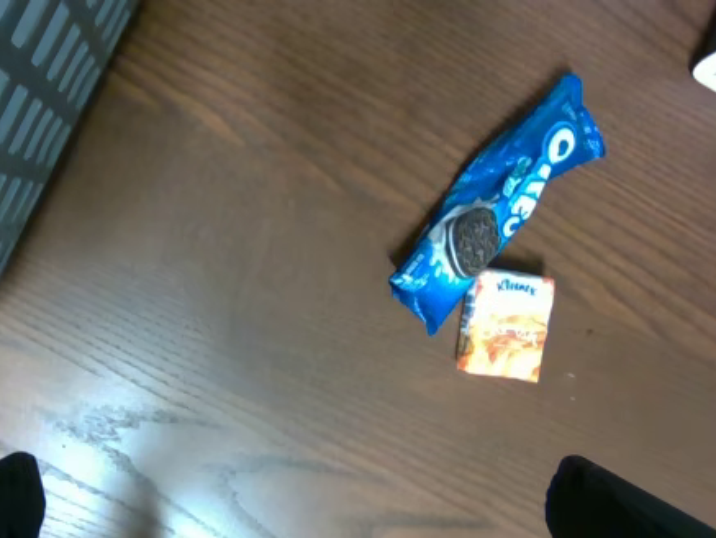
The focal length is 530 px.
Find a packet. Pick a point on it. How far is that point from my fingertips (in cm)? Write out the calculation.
Where the fingertips would meet: at (286, 485), depth ≈ 9.5 cm
Packet: at (552, 145), depth ≈ 33.8 cm
Forward = object depth - fingertip depth = 33.8 - 9.5 = 24.3 cm
Right of the fingertips ≈ 16.8 cm
Down from the fingertips ≈ -13.0 cm
Distance = √(forward² + right² + down²) = √(24.3² + 16.8² + (-13.0)²) = 32.3 cm
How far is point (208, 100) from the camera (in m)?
0.352
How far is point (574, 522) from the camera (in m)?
0.087
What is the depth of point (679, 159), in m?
0.396
